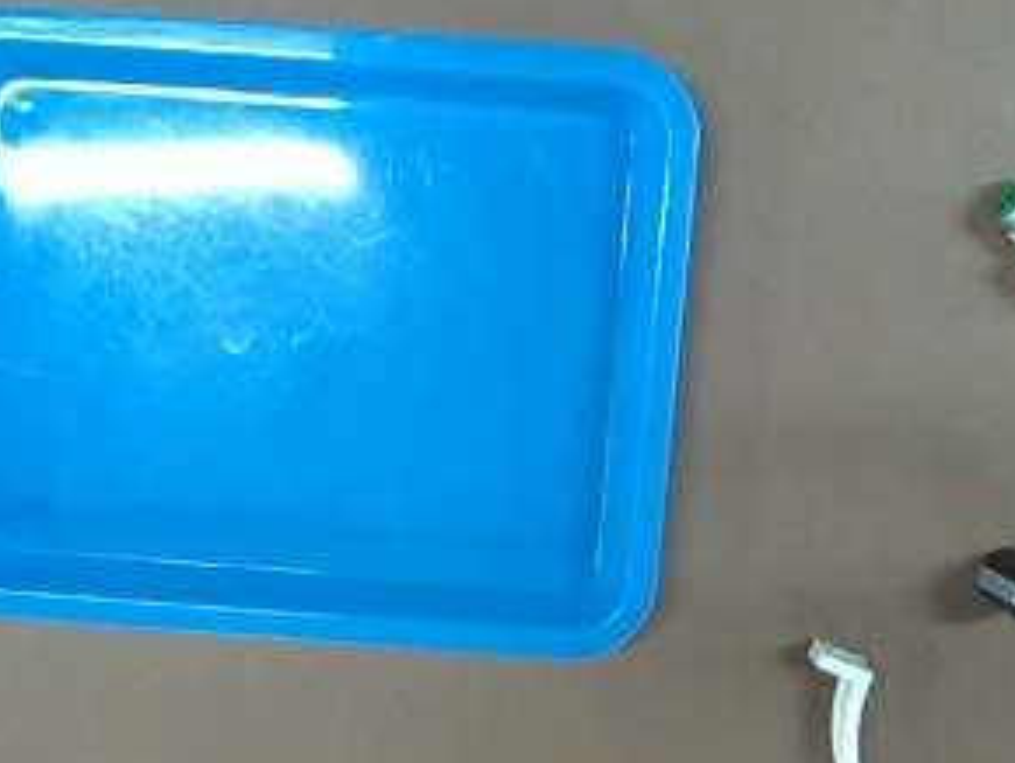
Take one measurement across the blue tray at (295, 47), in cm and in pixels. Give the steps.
Physical span: about 26.1 cm
Opposite edges: (275, 637), (316, 33)
Span in the image = sqrt((316 - 275)^2 + (637 - 33)^2) = 605 px
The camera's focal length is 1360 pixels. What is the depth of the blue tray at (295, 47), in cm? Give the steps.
Depth = focal length * physical span / span in the image = 1360 * 26.1 / 605 = 58.7 cm
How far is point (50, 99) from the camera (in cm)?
59.8
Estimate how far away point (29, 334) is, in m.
0.615
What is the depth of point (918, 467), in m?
0.618
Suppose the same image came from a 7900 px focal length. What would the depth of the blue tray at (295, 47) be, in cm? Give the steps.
Depth = focal length * physical span / span in the image = 7900 * 26.1 / 605 = 340.8 cm
